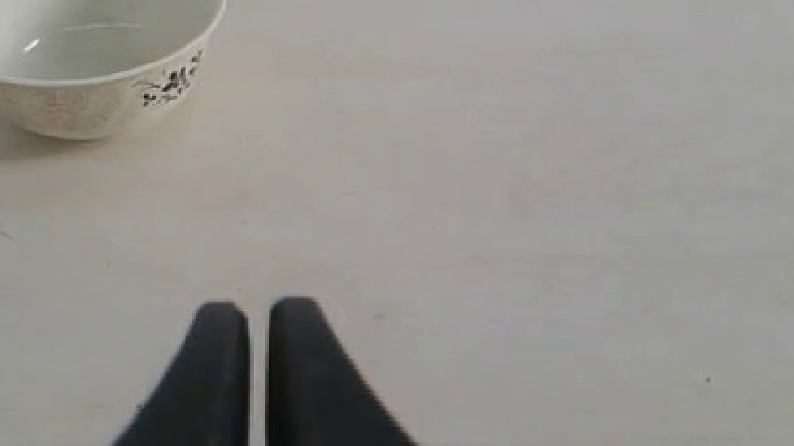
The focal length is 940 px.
L/R of the white bowl at 83,37 w.r.t. gripper: Left
the white bowl at 83,37 depth along approach from the gripper tips: 35.6 cm
